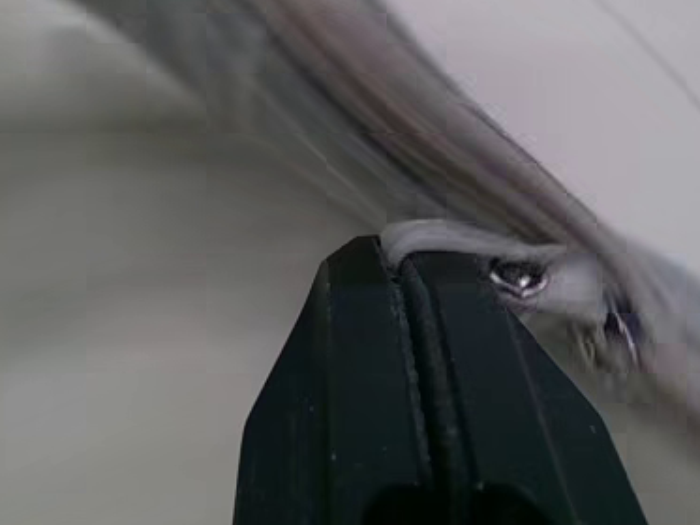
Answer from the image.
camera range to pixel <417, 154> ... 3.8 inches
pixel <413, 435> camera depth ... 2.4 inches
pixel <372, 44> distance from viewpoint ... 3.7 inches
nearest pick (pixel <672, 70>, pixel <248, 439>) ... pixel <248, 439>
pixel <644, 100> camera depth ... 10.1 inches
